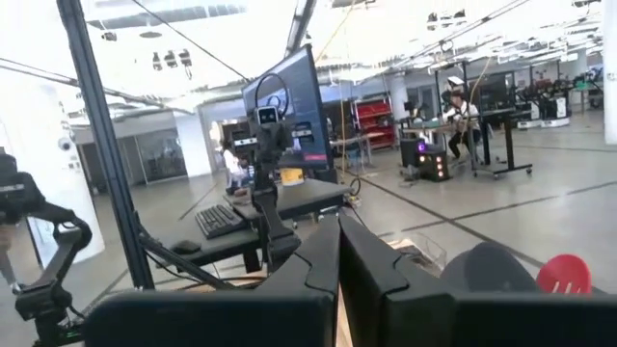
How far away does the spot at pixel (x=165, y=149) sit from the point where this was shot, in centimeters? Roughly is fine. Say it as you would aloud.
five hundred sixteen centimetres
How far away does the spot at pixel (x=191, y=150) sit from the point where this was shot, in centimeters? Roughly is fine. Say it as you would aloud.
five hundred twenty-four centimetres
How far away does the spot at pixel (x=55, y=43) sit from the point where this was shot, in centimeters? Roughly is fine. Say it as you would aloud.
three hundred fifty-five centimetres
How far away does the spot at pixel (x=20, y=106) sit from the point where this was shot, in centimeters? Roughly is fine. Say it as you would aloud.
three hundred forty-one centimetres
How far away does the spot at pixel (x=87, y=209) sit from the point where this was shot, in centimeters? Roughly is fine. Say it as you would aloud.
three hundred ninety-two centimetres
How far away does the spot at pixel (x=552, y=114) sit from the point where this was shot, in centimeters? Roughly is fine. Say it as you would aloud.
five hundred sixty-four centimetres
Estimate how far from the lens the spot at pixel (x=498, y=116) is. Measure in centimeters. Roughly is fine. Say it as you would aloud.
four hundred fifty-seven centimetres
